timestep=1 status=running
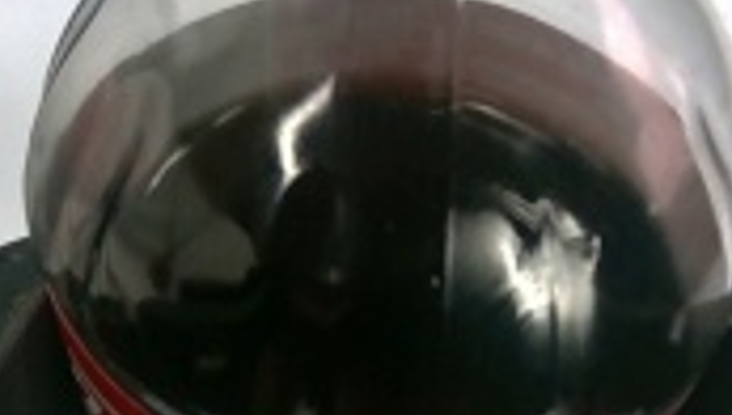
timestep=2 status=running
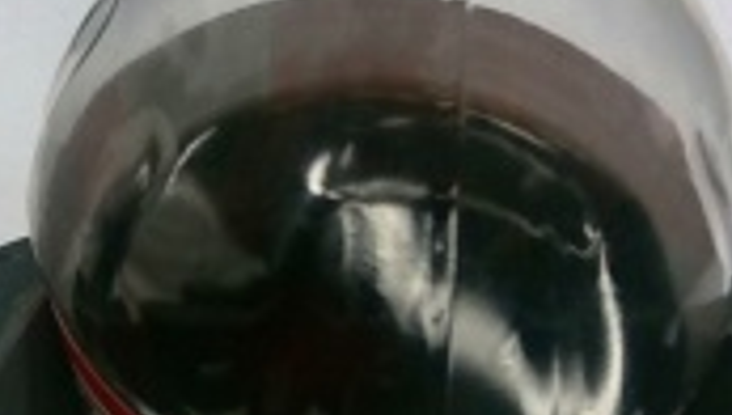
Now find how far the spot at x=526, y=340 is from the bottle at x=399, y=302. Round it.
Around 1 cm, point to point.
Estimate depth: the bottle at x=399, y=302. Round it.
Estimated at 6 cm.
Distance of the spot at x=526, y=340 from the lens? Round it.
Roughly 7 cm.
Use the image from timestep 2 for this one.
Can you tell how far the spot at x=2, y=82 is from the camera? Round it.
Roughly 28 cm from the viewpoint.
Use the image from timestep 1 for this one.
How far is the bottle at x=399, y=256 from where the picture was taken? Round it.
The camera is 7 cm from the bottle at x=399, y=256.
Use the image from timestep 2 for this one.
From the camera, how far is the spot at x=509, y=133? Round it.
It's roughly 7 cm from the lens.
